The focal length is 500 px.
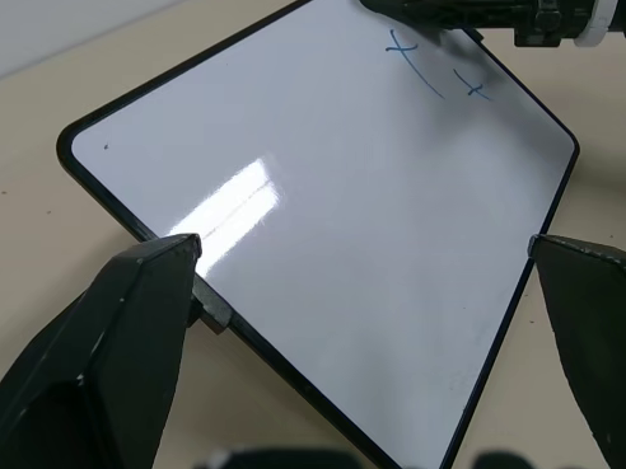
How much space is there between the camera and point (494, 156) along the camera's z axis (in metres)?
0.312

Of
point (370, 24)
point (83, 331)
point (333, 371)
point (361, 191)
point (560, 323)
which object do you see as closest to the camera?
point (83, 331)

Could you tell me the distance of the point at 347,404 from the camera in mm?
201

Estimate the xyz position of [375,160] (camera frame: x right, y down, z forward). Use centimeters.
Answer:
(3.4, -3.9, 26.4)

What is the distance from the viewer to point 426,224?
0.855ft

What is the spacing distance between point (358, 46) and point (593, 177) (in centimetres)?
18.9

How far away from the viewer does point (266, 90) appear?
0.250 m

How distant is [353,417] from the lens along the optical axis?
0.654 ft

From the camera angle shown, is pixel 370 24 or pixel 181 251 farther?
pixel 370 24

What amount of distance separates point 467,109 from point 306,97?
122mm

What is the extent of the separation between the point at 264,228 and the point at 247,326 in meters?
0.044

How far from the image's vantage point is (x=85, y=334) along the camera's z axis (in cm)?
6.5

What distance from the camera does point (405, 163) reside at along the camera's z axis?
0.895 ft

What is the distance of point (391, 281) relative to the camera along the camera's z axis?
23.5cm

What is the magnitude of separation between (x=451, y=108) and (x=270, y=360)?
0.670 feet

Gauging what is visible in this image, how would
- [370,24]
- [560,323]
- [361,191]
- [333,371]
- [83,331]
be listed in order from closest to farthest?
[83,331] < [560,323] < [333,371] < [361,191] < [370,24]

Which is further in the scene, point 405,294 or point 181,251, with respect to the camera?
point 405,294

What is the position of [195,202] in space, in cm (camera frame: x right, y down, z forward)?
(-4.8, -1.3, 20.7)

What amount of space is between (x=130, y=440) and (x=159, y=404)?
0.011 meters

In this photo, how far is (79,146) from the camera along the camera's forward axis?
19.6 centimetres

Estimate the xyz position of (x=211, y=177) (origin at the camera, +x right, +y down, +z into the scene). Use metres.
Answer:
(-0.043, -0.025, 0.216)

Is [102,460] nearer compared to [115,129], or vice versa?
[102,460]

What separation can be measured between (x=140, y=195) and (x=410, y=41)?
21.6 centimetres
